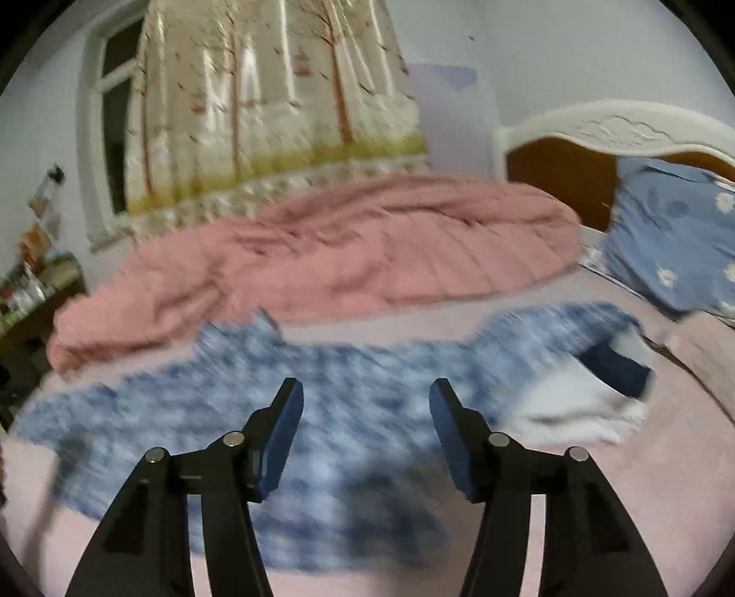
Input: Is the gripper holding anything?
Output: No, there is nothing between its fingers.
Input: By what amount is pixel [375, 253] deeper than pixel [283, 484]?
Output: Looks like 33.2 centimeters.
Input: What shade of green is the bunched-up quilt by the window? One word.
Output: Pink
Input: Taking 9 centimeters as the threshold, is the white folded garment located at [571, 406] beyond it from the camera? Write 1 for yes and 0 for no.
Output: 1
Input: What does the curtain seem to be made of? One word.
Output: Fabric
Input: Does pixel [268, 239] fall at a range of less than 100 centimeters from the camera? Write 1 for yes and 0 for no.
Output: 1
